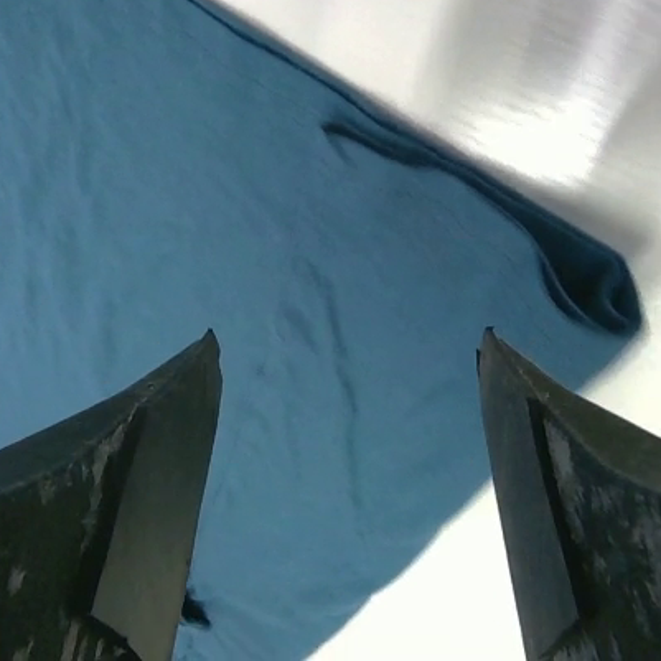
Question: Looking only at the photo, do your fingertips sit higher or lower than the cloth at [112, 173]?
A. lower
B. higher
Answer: A

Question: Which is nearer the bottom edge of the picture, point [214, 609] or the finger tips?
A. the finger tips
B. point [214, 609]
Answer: B

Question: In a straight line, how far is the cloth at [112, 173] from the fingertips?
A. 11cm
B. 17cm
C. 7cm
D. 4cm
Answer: B

